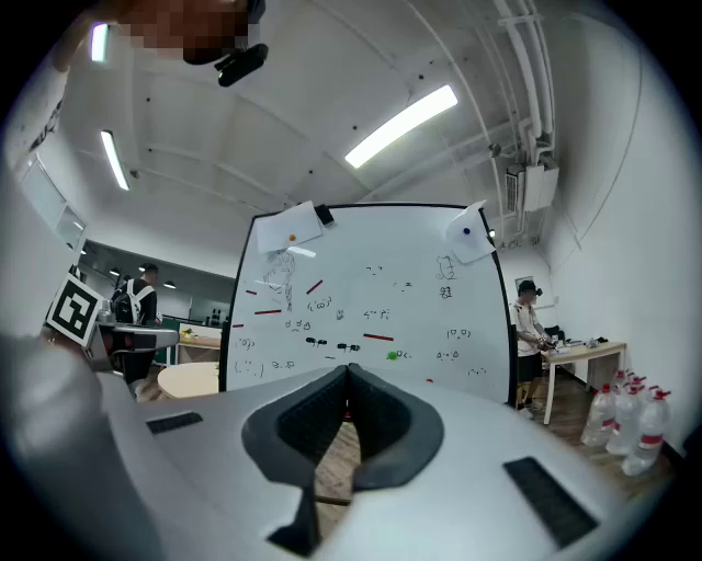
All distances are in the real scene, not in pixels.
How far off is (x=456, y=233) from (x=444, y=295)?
0.962 ft

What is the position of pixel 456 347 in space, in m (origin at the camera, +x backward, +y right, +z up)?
(-0.501, 0.372, -0.232)

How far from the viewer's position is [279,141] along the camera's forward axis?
6.109 feet

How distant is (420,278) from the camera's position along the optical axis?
0.597 meters

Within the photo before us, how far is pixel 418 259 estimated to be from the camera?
62.3cm

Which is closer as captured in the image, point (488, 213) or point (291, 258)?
point (291, 258)

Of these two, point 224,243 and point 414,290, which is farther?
point 224,243

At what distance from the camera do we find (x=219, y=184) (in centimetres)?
217.2

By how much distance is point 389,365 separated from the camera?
0.514 meters

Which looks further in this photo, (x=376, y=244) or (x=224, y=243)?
(x=224, y=243)

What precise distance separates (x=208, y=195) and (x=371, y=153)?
9.287 feet

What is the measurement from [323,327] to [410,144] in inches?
99.12

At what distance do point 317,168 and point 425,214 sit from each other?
240.4 centimetres

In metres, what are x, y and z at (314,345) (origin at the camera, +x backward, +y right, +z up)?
(-0.564, -0.131, -0.229)

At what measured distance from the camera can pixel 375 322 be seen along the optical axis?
56.6cm

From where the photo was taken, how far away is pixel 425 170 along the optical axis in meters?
2.039

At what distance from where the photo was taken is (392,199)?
8.674ft
